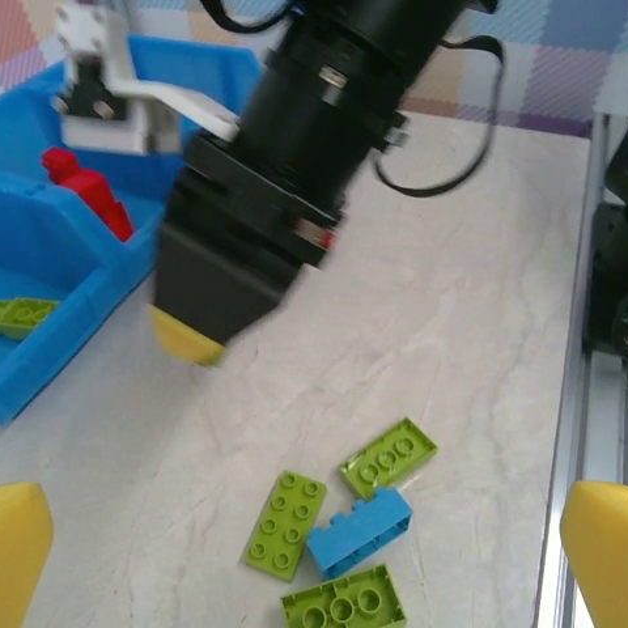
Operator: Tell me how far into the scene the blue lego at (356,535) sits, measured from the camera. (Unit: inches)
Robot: It's about 11.6 inches away.
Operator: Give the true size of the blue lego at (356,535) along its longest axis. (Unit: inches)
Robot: 2.5 inches or so.
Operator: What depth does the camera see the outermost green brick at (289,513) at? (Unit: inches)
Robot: It's about 12.9 inches away.
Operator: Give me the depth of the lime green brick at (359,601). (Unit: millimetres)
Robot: Around 281 millimetres.
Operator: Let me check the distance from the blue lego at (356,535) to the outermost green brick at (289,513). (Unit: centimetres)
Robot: 5.1 centimetres
